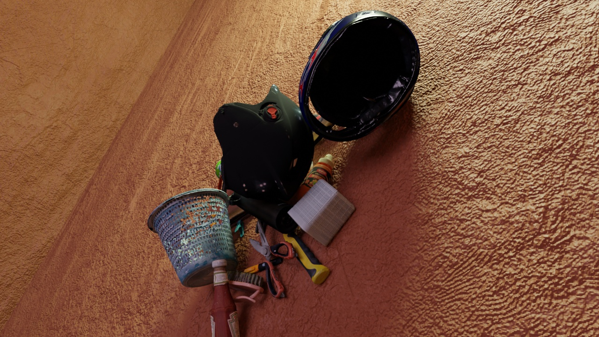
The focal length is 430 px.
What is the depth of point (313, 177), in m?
1.018
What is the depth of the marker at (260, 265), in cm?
105.8
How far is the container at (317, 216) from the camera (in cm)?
95.7
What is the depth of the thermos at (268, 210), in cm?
107.9
